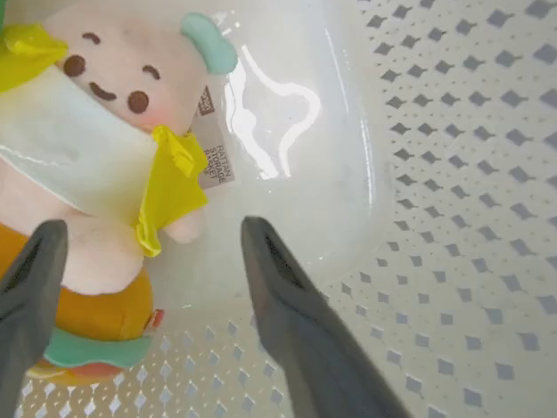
1. The point at (x=199, y=295) or the cream basket at (x=491, y=118): which one is nearer the camera?
cream basket at (x=491, y=118)
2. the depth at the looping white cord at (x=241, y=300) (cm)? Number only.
No looping white cord in view
3. From this vantage point, how far off is the point at (x=186, y=272) (cm)? Number only.
24.2
